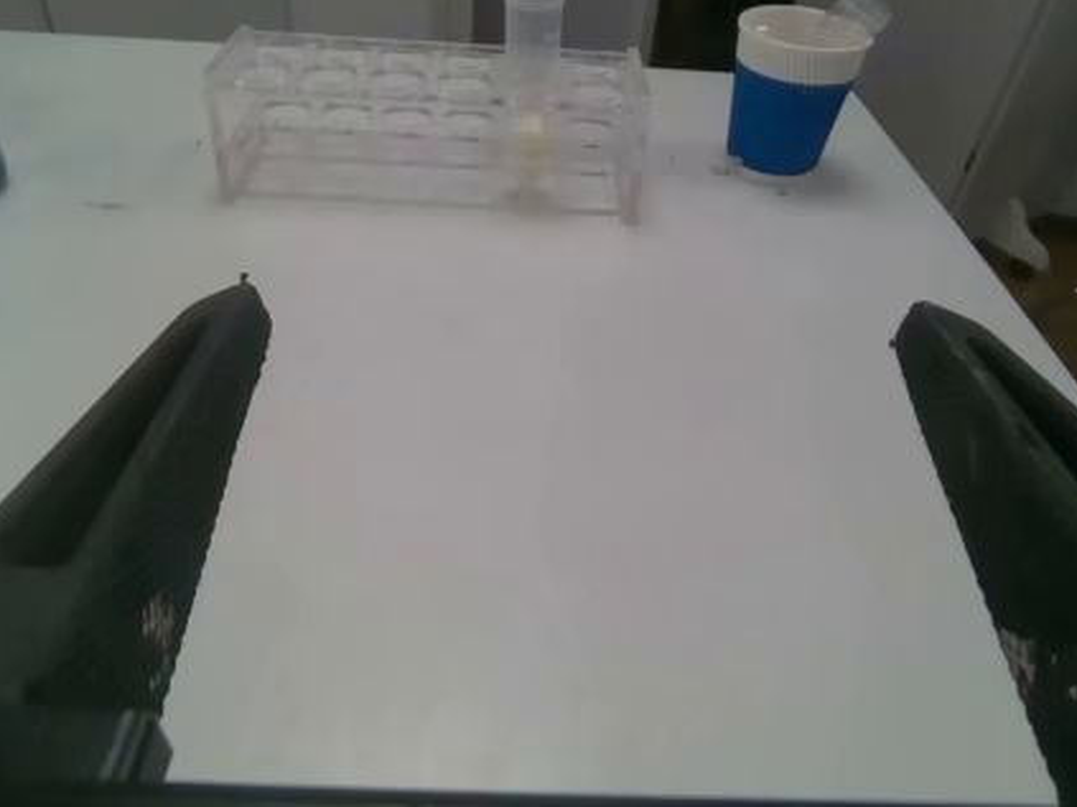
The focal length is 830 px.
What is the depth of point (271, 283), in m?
0.413
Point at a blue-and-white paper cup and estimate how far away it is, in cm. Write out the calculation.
Position in the image: (800, 52)
Edges: (792, 173), (807, 8)
Apparent span = sqrt((807 - 792)**2 + (173 - 8)**2) = 166 px
Physical span ~ 10.0 cm
Distance from the camera = focal length * physical span / apparent span = 830 * 10.0 / 166 = 50.0 cm
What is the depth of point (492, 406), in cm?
35.6
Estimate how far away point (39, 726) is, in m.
0.062
